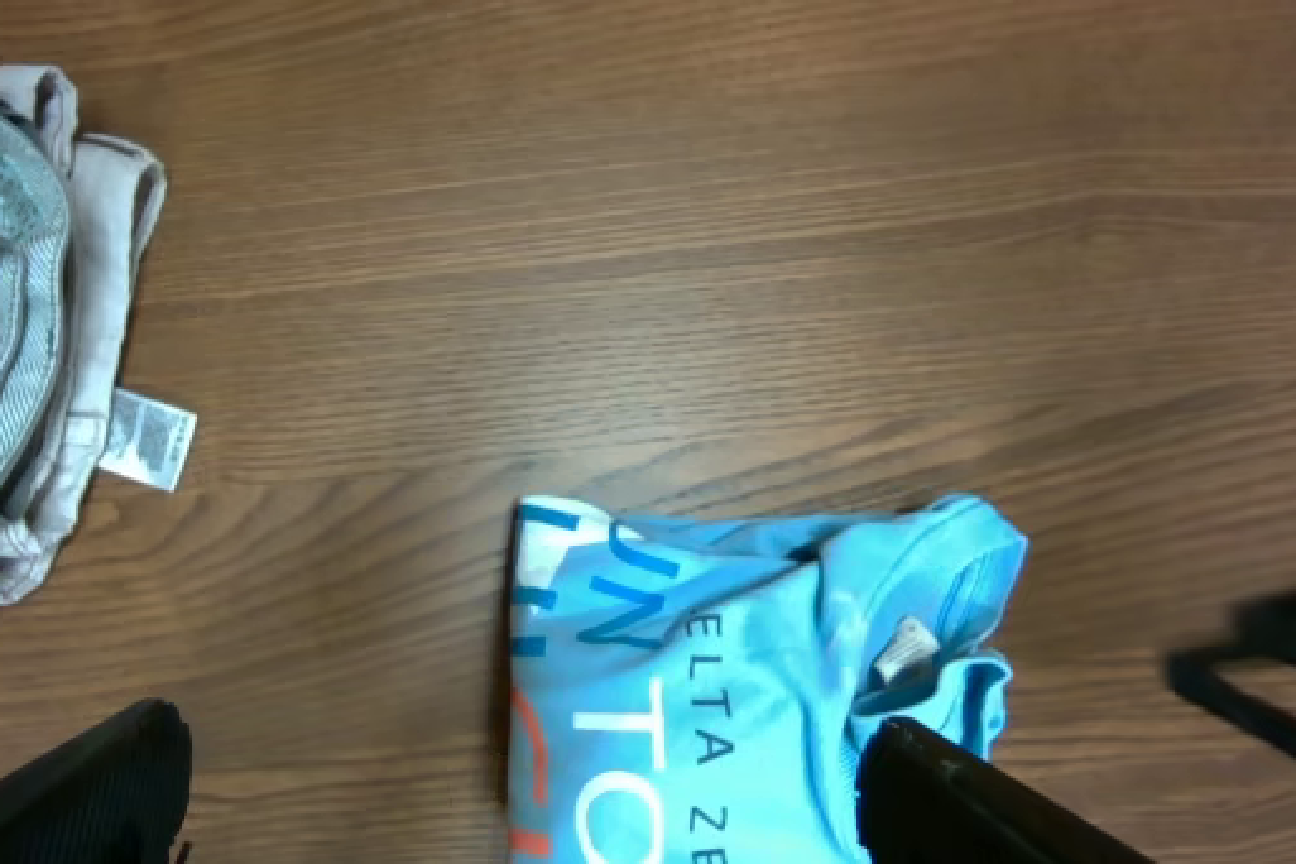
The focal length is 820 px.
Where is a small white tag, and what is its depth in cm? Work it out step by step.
Pixel: (150, 428)
Edge pixels: (132, 479), (157, 402)
Span in the image = sqrt((157 - 132)**2 + (479 - 402)**2) = 81 px
Actual span ~ 3.6 cm
Distance = focal length * actual span / span in the image = 820 * 3.6 / 81 = 36.4 cm
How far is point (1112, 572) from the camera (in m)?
0.387
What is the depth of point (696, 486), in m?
0.381
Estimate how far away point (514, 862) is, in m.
0.303
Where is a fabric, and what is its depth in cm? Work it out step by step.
Pixel: (711, 690)
Edge pixels: (511, 702), (1001, 702)
Span in the image = 1001 - 511 = 490 px
Actual span ~ 18.1 cm
Distance = focal length * actual span / span in the image = 820 * 18.1 / 490 = 30.3 cm
